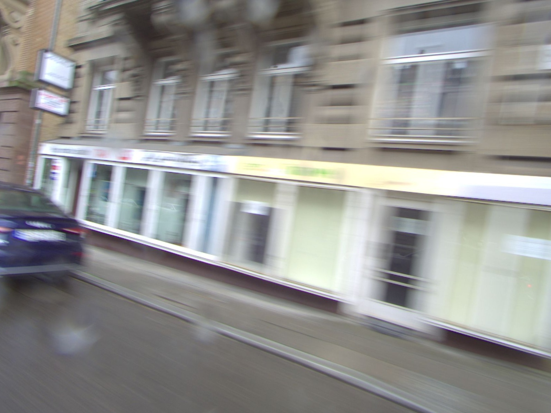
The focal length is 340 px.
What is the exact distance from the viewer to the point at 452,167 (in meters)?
4.75

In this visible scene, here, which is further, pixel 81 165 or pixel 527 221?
pixel 81 165

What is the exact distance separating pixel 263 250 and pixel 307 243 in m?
2.04

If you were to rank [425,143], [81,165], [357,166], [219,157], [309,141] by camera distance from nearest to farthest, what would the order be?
[425,143], [357,166], [309,141], [219,157], [81,165]

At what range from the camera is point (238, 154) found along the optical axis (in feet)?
20.8

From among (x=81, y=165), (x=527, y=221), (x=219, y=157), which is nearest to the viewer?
(x=527, y=221)

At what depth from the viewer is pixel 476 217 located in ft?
14.2

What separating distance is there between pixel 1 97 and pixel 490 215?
1570 cm

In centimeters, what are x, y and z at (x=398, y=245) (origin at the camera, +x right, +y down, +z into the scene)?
(350, 107, 958)

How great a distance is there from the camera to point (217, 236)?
6284 mm

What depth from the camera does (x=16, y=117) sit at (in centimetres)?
1178

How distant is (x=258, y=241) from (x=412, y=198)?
3.36 meters

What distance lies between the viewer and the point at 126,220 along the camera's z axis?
27.0 feet

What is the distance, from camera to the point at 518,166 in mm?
4359

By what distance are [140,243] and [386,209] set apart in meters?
5.20

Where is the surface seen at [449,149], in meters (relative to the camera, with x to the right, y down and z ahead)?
(2.44, -0.77, 4.76)

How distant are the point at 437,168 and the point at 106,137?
26.2ft

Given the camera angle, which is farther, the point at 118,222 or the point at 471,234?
the point at 118,222

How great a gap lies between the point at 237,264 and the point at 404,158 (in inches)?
135

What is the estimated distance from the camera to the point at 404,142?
5067 mm

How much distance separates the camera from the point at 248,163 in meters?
6.03

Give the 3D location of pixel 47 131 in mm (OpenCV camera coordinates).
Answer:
(-8407, -2664, 12643)

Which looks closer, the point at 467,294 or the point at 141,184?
the point at 467,294
